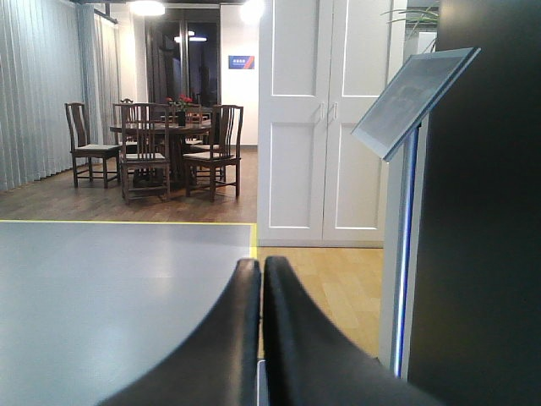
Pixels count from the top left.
Estimate the true distance between the point at [523, 150] and the point at [323, 35]. -> 225 cm
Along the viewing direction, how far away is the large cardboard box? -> I don't see a large cardboard box.
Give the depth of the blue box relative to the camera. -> I don't see any blue box in this image.
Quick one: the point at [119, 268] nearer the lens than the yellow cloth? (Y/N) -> There isn't a yellow cloth in this view.
